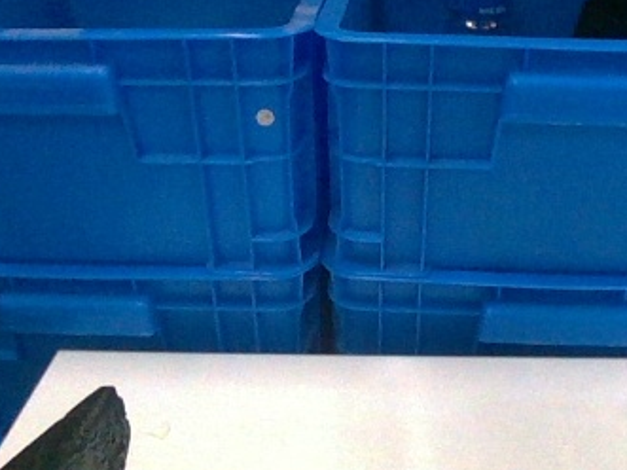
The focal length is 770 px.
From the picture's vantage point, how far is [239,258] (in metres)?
0.497

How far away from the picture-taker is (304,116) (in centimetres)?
46.4

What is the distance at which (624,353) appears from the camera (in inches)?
19.97

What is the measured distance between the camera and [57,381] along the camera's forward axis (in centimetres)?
49.7

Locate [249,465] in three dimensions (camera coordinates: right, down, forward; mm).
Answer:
(-35, 128, 429)

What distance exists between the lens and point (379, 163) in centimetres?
45.4

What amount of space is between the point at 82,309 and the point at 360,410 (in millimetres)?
195

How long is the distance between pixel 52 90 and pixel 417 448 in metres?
0.286

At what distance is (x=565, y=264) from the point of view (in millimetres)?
481

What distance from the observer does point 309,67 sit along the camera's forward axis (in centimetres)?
44.9

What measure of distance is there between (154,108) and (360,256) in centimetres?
15.5

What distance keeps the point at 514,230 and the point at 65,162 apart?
275 millimetres

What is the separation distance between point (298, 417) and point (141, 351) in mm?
139

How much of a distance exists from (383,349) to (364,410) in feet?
0.248

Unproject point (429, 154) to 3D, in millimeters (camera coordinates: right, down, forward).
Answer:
(68, -47, 448)

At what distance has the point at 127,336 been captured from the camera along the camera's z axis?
0.519 metres

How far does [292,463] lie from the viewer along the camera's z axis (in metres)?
0.429

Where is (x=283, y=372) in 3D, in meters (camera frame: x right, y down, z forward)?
(-0.019, 0.088, 0.495)
